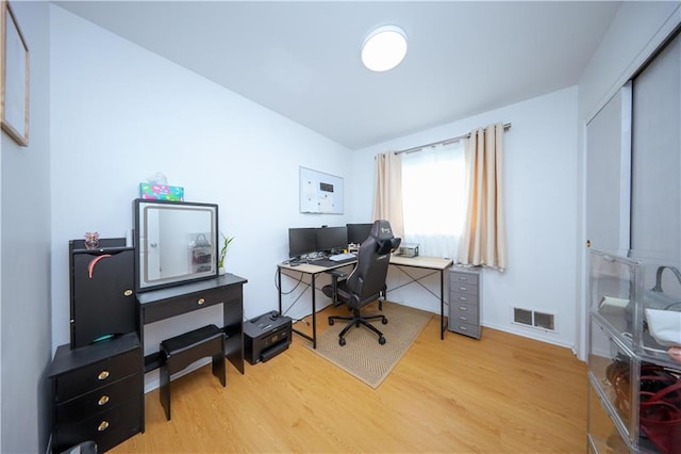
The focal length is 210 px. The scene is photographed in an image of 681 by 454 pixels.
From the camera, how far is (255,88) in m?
2.00

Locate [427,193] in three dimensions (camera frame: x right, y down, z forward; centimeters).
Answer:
(119, -46, 284)

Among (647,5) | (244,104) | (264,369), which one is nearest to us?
(647,5)

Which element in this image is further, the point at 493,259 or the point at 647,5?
the point at 493,259

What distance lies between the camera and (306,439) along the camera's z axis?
1.22 m

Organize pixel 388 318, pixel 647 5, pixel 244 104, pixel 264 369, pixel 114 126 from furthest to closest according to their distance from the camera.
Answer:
pixel 388 318
pixel 244 104
pixel 264 369
pixel 114 126
pixel 647 5

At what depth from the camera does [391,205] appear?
3102 mm

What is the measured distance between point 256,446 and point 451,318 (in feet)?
6.90

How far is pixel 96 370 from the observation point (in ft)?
3.64

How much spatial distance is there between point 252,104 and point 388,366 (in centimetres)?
287

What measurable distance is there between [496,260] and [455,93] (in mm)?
1834

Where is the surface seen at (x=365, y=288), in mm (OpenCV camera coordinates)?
(246, 603, 2041)

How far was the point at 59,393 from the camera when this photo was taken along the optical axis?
1015 mm

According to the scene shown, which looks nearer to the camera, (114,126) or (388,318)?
(114,126)

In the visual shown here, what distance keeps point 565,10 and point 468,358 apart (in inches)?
103

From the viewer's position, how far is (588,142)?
68.3 inches

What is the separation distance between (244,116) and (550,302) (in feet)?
12.0

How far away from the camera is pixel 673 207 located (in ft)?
3.21

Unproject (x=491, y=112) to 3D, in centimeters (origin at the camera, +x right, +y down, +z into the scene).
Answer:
(173, -132, 239)

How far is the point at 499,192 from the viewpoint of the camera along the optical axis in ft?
7.51

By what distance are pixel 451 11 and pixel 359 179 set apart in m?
2.38

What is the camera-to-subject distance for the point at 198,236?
1.74 m

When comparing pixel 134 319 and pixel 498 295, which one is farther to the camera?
pixel 498 295
